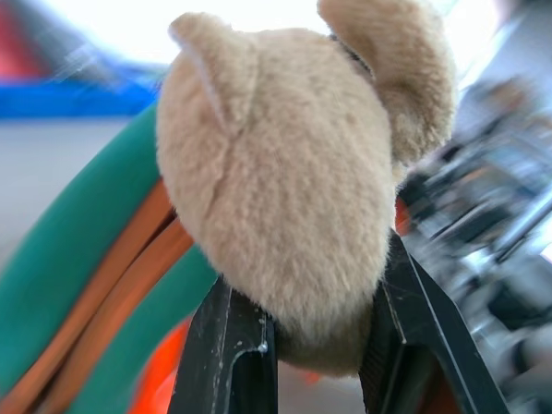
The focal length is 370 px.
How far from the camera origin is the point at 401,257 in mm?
69

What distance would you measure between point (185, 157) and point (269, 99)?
1.8 cm

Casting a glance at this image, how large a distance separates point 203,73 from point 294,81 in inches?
0.61

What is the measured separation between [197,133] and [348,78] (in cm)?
2.9

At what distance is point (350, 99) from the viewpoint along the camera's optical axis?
65 mm

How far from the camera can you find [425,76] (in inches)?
2.81

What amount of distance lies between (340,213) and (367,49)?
35 millimetres

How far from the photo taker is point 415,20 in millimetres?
69

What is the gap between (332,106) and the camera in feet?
0.206

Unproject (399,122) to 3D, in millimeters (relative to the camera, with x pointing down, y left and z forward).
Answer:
(-17, -24, 72)

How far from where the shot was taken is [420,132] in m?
0.075

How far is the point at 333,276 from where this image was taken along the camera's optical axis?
0.198ft

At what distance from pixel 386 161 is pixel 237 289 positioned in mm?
35

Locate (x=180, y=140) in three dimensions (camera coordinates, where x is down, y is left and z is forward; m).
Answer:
(-0.012, 0.017, 0.065)

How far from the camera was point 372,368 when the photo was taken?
64mm

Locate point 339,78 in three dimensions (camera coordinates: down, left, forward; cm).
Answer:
(-2.3, -1.1, 6.6)

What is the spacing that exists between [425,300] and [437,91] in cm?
4.1

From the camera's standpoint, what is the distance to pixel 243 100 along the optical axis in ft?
0.198
